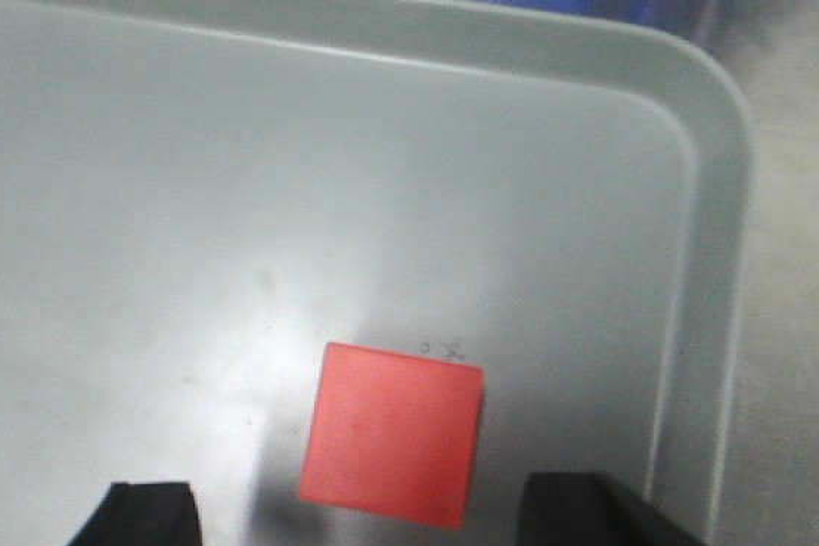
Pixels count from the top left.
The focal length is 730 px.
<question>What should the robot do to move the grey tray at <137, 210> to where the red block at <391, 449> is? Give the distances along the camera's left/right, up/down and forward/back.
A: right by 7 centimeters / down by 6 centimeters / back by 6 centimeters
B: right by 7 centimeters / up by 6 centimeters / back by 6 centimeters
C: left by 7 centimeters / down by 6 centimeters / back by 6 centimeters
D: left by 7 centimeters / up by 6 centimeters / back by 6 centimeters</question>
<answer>A</answer>
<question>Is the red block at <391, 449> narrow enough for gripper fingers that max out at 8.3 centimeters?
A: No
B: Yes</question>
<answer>B</answer>
